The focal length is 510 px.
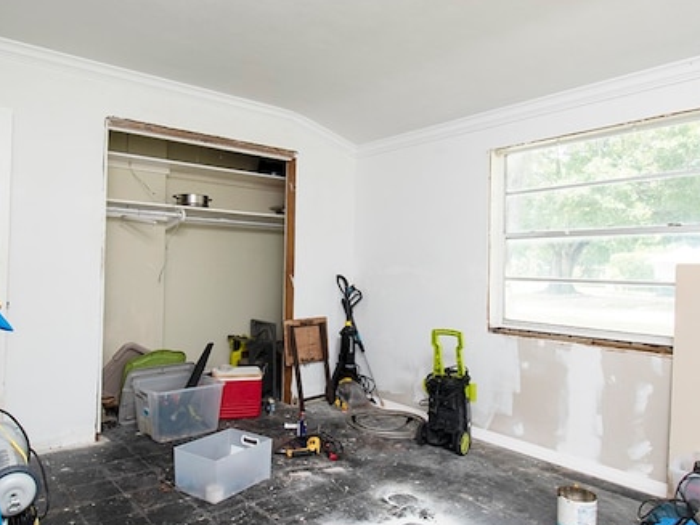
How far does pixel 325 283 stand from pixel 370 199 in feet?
2.98

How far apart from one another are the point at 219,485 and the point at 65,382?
140 cm

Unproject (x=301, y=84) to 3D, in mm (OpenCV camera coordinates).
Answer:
(-381, -1348, 3832)

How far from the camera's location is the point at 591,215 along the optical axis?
3.57 m

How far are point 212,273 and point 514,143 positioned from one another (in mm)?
2988

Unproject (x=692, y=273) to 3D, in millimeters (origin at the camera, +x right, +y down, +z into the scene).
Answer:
(1870, 61, 2983)

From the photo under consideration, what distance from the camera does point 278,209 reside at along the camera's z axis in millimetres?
5412

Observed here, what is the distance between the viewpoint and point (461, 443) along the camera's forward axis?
3498 millimetres

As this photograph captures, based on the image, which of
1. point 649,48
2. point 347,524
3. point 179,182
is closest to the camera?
point 347,524

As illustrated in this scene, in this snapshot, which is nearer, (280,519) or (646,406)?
(280,519)

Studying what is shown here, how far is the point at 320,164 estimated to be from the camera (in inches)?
189

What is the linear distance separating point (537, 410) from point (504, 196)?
1.58m

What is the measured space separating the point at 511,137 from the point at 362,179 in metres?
1.56

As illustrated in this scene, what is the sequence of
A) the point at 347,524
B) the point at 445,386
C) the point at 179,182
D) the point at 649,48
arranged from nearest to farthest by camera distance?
1. the point at 347,524
2. the point at 649,48
3. the point at 445,386
4. the point at 179,182

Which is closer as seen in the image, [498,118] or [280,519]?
[280,519]

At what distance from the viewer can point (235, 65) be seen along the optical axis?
136 inches

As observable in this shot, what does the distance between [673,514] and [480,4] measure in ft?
8.79

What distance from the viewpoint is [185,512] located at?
2524 mm

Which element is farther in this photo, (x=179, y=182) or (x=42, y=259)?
(x=179, y=182)

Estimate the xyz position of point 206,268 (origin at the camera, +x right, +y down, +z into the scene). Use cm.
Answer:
(-144, 6, 496)

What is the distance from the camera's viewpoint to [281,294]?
5.49 m

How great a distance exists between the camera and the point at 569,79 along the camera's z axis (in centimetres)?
342

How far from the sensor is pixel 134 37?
302 cm
